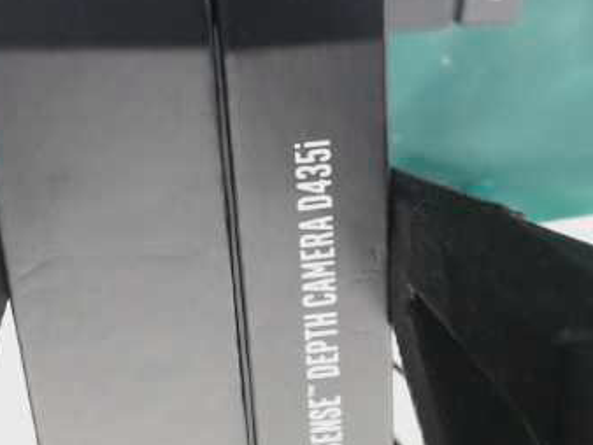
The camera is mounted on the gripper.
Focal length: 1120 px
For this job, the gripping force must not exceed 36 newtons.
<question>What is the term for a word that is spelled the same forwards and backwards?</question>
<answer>Such a word is called a palindrome.</answer>
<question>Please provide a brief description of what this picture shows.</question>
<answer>The picture shows a close view of a grey and black box with white lettering that includes "DEPTH CAMERA D435i", with a dark object on the right and a teal surface behind it.</answer>
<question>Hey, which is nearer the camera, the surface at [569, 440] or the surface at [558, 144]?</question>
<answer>It looks like the surface at [569, 440] is nearer.</answer>
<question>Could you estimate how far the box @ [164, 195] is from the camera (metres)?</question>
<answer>Close to 0.151m.</answer>
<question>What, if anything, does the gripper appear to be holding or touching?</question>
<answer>Apparently the grey box</answer>
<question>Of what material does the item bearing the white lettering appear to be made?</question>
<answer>Apparently cardboard</answer>
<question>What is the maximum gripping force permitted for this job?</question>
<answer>36 newtons</answer>
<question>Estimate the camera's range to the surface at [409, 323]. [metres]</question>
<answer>It's 0.155m away.</answer>
